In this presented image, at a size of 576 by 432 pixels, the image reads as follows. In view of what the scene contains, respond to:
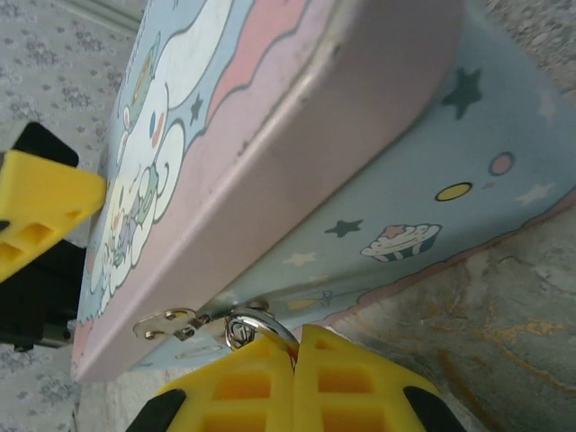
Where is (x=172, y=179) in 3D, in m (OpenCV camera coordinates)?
(-0.026, -0.008, 0.079)

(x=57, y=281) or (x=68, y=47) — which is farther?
(x=68, y=47)

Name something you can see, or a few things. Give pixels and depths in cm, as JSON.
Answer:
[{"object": "hasp", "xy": [172, 322], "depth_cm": 9.3}]

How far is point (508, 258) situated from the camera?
8.4 centimetres

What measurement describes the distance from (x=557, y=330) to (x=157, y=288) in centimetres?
8.7

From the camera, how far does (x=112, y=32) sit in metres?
0.694

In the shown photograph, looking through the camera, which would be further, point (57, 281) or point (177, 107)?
point (57, 281)

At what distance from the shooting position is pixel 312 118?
48 mm

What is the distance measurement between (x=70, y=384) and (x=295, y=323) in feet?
2.227

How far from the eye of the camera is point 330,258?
0.269 ft

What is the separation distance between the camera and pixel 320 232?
0.072m

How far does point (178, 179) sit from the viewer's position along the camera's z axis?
76 mm

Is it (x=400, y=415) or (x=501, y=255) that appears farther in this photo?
(x=501, y=255)

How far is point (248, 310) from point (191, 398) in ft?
0.105

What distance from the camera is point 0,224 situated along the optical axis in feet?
0.424

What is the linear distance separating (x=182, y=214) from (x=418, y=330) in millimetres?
74

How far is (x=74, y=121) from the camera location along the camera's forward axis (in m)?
0.645

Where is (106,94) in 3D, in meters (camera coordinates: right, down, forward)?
(-0.356, -0.237, 0.681)
